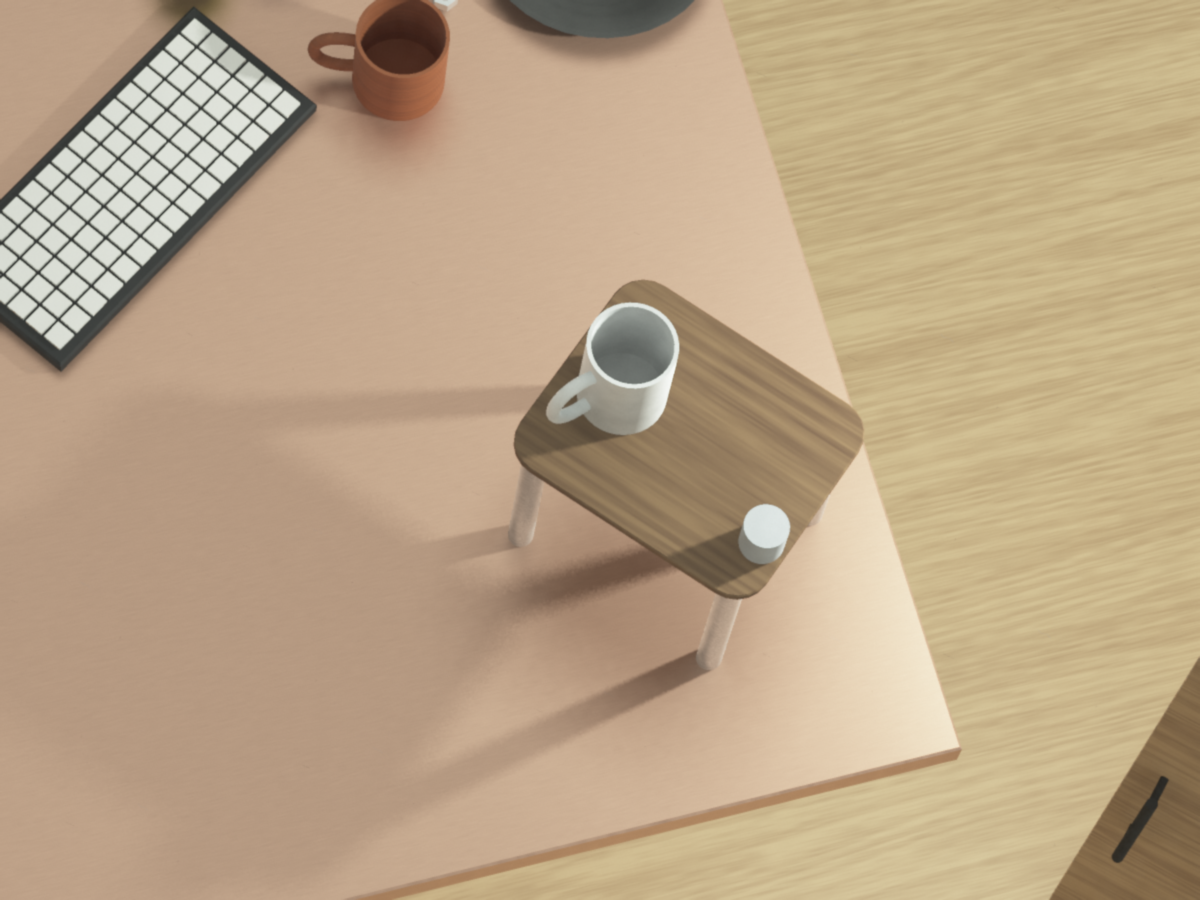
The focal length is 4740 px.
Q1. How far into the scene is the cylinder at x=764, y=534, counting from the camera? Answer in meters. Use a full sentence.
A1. The depth of the cylinder at x=764, y=534 is 3.43 meters.

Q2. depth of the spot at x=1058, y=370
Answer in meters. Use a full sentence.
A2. The distance from the camera to the spot at x=1058, y=370 comes out to 4.73 meters.

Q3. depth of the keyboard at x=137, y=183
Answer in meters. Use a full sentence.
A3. The distance between the lens and the keyboard at x=137, y=183 is 3.71 meters.

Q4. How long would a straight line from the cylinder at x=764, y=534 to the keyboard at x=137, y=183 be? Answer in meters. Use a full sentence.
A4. A straight line from the cylinder at x=764, y=534 to the keyboard at x=137, y=183 would be 0.62 meters long.

